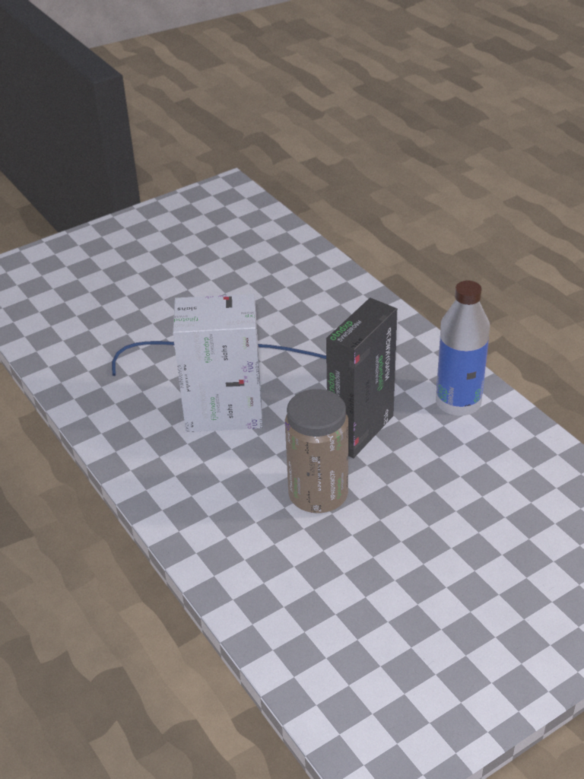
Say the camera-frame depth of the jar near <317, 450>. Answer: 1.22 meters
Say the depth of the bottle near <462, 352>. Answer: 1.34 meters
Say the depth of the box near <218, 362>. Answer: 1.33 meters
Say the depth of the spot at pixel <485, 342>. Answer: 1.35 meters
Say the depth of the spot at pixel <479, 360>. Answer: 1.36 meters
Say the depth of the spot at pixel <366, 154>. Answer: 3.12 meters
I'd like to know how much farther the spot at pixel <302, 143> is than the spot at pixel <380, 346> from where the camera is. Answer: 1.88 meters
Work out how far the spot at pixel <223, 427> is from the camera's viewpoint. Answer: 1.40 meters
